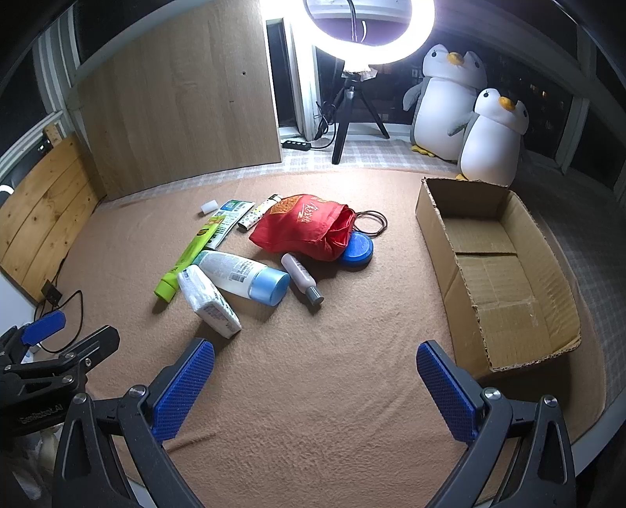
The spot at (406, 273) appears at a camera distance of 279 millimetres.
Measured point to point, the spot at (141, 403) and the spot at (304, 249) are 237 millimetres apart.
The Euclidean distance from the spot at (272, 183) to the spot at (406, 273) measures 285 millimetres.
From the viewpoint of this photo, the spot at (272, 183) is 417 millimetres away.
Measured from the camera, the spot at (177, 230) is 373 millimetres away.
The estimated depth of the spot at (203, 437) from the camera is 183 millimetres.
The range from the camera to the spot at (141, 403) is 57 millimetres.
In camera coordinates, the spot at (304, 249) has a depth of 279 millimetres.
